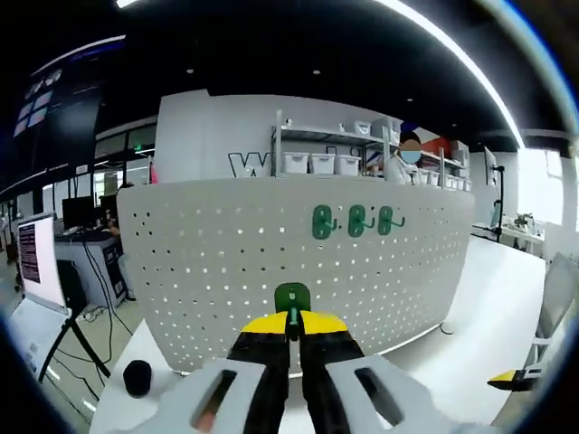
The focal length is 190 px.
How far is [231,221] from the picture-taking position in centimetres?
22.6

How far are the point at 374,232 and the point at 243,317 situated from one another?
23.1 centimetres

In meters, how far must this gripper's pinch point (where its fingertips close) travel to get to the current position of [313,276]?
0.140

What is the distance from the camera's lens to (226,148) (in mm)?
2454

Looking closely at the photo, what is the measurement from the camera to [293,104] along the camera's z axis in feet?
8.313

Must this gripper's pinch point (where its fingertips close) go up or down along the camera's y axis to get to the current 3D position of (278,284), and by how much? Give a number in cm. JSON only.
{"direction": "down", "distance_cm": 3.3}

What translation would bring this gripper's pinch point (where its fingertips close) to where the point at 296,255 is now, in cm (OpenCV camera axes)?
(0.9, -0.8, 12.4)

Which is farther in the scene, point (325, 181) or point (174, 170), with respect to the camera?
point (174, 170)

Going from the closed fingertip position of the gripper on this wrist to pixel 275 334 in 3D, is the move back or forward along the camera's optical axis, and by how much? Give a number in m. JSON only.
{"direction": "back", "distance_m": 0.045}

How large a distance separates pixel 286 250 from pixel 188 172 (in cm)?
264.0

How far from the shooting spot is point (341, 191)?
0.243m

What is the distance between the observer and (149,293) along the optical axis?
22.2 centimetres

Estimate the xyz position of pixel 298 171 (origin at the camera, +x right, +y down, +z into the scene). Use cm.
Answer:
(9.1, -59.1, 215.3)

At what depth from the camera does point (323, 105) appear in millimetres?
2623

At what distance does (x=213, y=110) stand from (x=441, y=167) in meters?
3.739

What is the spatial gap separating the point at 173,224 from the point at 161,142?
2826 millimetres

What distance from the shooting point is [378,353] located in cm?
32.9

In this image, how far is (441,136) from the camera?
10.154ft

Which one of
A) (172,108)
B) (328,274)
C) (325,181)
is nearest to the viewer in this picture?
(325,181)

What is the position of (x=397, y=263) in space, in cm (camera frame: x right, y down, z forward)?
(18.0, 6.9, 28.3)

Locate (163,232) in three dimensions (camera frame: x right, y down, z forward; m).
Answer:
(-0.169, 0.013, 0.213)

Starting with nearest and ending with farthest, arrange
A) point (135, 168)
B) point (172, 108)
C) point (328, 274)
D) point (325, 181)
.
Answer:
point (325, 181), point (328, 274), point (172, 108), point (135, 168)

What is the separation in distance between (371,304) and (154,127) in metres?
3.887

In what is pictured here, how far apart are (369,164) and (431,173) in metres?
1.125

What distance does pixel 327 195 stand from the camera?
0.788ft

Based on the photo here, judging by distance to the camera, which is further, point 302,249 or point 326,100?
point 326,100

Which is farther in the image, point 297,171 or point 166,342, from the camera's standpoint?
point 297,171
